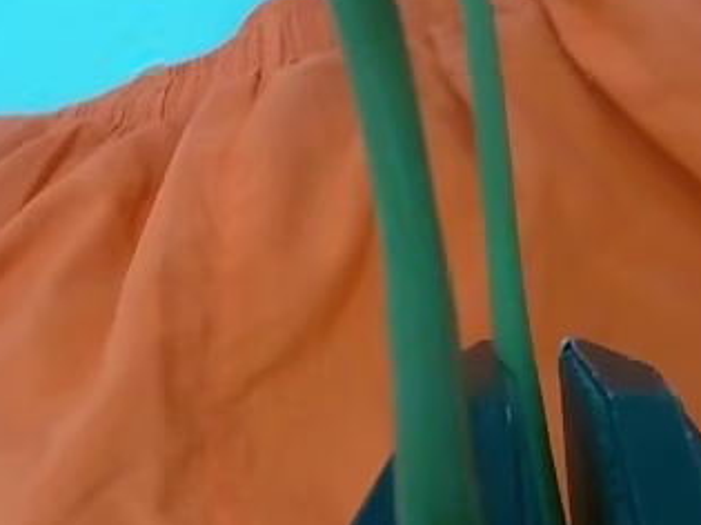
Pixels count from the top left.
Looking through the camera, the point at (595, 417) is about 2.9in away.
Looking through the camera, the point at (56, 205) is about 8.8in away.
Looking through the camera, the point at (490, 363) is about 3.4in away.
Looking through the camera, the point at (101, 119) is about 9.5in away.
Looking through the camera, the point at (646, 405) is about 2.9in away.
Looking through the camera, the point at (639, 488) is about 2.6in away.
